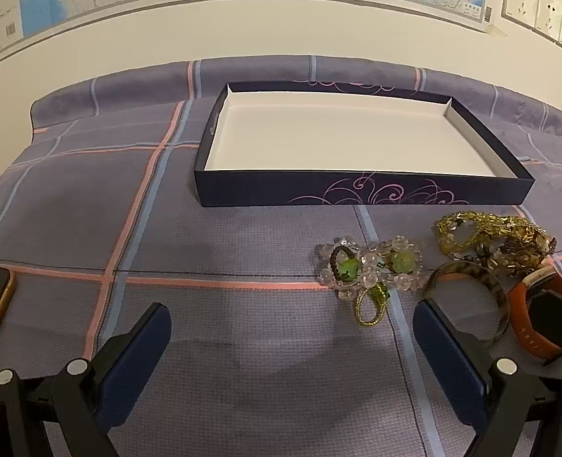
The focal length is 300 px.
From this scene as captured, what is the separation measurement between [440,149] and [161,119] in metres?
0.319

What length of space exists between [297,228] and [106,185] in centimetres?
17.3

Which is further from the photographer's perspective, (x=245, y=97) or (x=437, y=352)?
(x=245, y=97)

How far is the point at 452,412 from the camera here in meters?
0.111

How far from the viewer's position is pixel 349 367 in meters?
0.134

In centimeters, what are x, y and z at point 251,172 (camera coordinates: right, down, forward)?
(-2.0, -3.7, 19.4)

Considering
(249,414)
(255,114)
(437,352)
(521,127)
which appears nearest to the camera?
(437,352)

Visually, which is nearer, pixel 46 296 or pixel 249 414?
pixel 249 414

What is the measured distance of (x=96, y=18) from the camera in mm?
303

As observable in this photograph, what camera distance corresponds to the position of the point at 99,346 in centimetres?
13.4

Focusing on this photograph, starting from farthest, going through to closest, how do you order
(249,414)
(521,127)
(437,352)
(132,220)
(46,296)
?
(521,127) → (132,220) → (46,296) → (249,414) → (437,352)

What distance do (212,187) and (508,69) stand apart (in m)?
0.560

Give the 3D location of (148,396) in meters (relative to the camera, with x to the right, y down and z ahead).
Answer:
(-0.065, 0.082, 0.119)

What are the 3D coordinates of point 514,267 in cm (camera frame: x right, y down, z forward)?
(16.3, 2.9, 16.0)

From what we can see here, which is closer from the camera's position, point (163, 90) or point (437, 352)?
point (437, 352)

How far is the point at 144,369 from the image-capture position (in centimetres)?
7.8

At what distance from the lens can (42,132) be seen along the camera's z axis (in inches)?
13.07

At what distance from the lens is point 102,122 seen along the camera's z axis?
1.060ft

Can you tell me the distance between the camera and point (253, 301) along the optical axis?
0.529ft

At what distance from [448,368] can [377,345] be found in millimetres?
68

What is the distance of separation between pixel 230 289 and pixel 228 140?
0.549ft

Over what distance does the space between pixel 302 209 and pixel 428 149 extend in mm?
171

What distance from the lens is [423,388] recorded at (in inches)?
4.83
